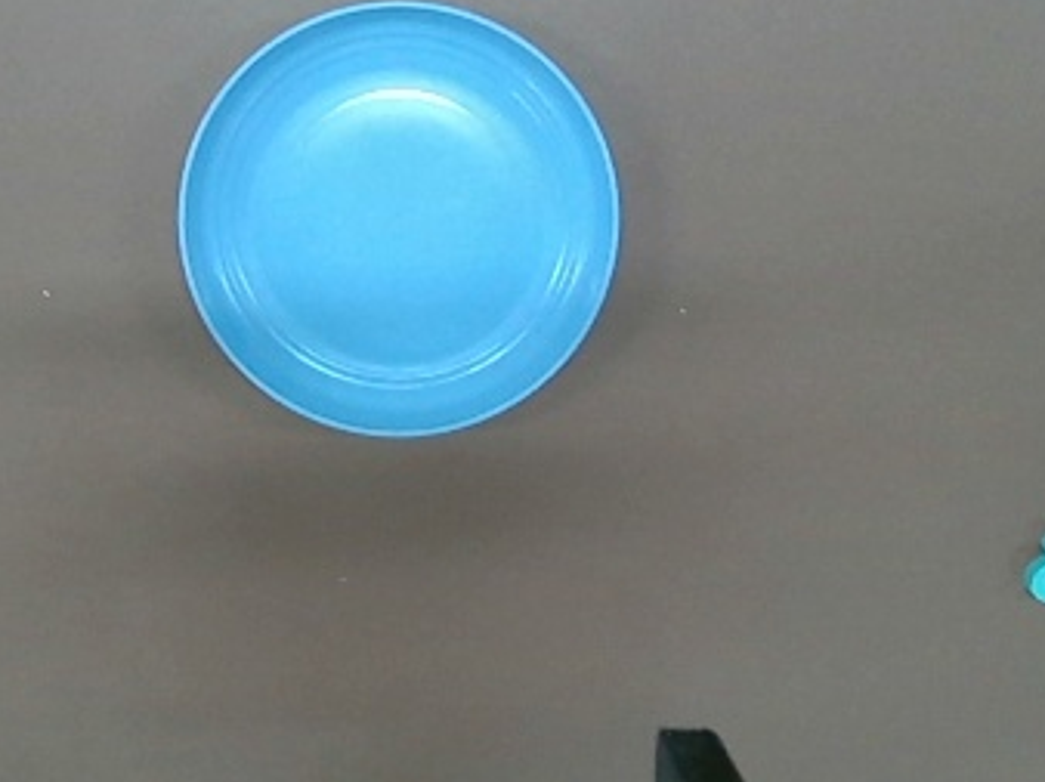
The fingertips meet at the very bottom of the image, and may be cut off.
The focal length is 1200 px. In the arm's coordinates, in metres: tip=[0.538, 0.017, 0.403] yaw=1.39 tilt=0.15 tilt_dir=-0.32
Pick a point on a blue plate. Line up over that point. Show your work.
Blue plate: pixel (403, 183)
Spot straight below the gripper: (375, 233)
Gap right in the image ≈ 0.013 m
Gap up in the image ≈ 0.023 m
Image right, in the arm's axes = (cos(yaw), sin(yaw)) = (cos(1.39), sin(1.39)) = (0.180, 0.984)
Image up, in the arm's axes = (-sin(yaw), cos(yaw)) = (-0.984, 0.180)
Move = gap right · image right + gap up · image up = 0.013 · (0.180, 0.984) + 0.023 · (-0.984, 0.180) = (-0.020, 0.017) m
Goal = tip + move = (0.538, 0.017) + (-0.020, 0.017) = (0.518, 0.034) m
Distance to move = √((-0.020)² + 0.017²) = 0.026 m
Already lined up (within 0.02 m)? 0.026 ≥ 0.02, so no
